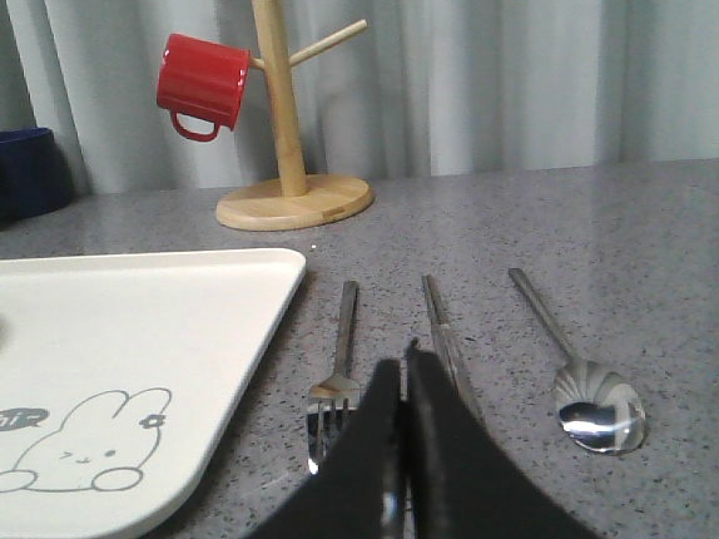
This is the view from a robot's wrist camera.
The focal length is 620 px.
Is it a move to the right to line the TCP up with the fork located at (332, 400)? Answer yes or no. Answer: no
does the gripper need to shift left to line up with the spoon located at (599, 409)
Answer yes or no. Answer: no
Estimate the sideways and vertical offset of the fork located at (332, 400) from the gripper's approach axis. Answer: left 0.031 m / down 0.087 m
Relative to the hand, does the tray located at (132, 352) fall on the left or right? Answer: left
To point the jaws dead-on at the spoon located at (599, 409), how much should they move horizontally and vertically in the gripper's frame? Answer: right 0.084 m / down 0.096 m
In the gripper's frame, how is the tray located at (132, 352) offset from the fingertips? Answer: left 0.154 m / down 0.116 m / forward 0.206 m
